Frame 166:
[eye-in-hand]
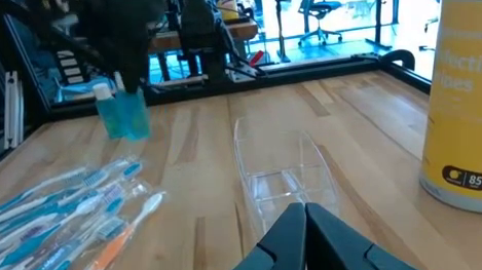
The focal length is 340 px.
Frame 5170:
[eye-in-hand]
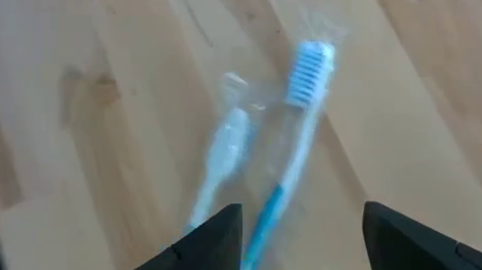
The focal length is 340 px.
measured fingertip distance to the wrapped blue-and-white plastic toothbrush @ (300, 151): 3.9 cm
